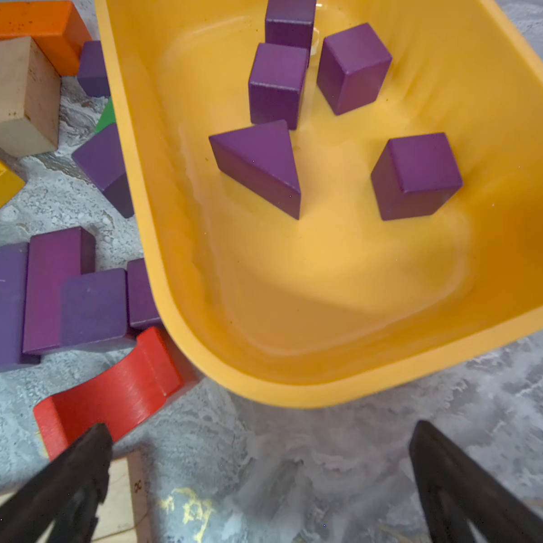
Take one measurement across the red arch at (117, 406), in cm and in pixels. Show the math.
Physical size ~ 2.9 cm
Edge pixels: (97, 376), (133, 429)
Size in the image = sqrt((133 - 97)**2 + (429 - 376)**2) = 64 px
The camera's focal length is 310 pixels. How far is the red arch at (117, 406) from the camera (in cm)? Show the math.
Distance from the camera = focal length * physical size / size in the image = 310 * 2.9 / 64 = 14.0 cm
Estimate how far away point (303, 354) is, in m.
0.148
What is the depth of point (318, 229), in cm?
17.0
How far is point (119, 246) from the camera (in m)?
0.177
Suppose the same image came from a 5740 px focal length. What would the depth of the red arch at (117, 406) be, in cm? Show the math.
Distance from the camera = focal length * physical size / size in the image = 5740 * 2.9 / 64 = 260.1 cm
